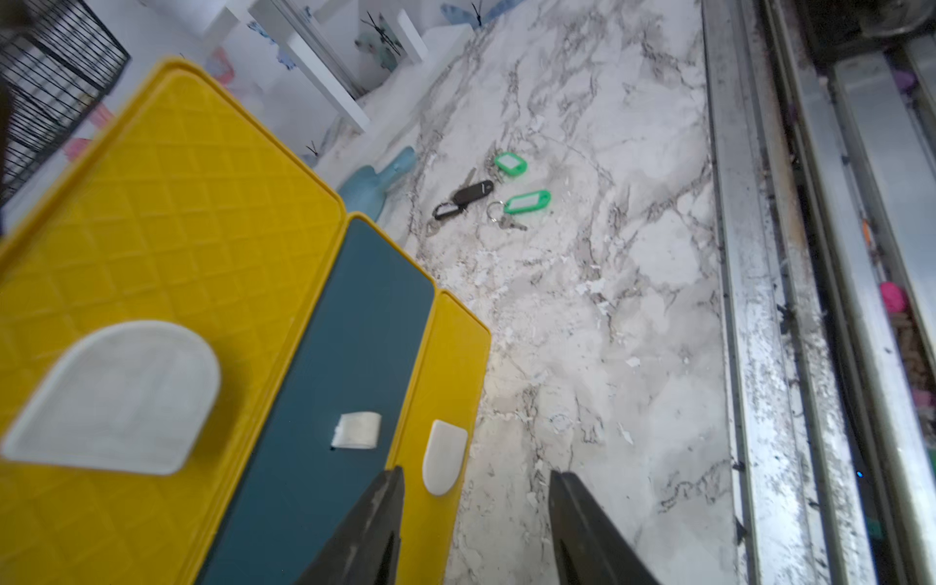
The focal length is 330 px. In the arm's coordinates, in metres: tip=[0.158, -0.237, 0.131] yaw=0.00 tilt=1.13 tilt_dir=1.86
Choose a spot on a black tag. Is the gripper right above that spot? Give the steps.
Black tag: pixel (471, 193)
Spot straight below the gripper: (587, 505)
Offset right in the picture ≈ -0.067 m
Offset up in the picture ≈ 0.272 m
Picture right, in the arm's axes = (cos(yaw), sin(yaw)) = (cos(0.00), sin(0.00)) = (1.000, 0.000)
Picture up, in the arm's axes = (-sin(yaw), cos(yaw)) = (0.000, 1.000)
Move = offset right · picture right + offset up · picture up = -0.067 · (1.000, 0.000) + 0.272 · (0.000, 1.000) = (-0.067, 0.272) m
Target = tip + move = (0.158, -0.237) + (-0.067, 0.272) = (0.091, 0.035) m
Distance to move = √((-0.067)² + 0.272²) = 0.280 m
Lined up (within 0.02 m)? 0.280 ≥ 0.02, so no
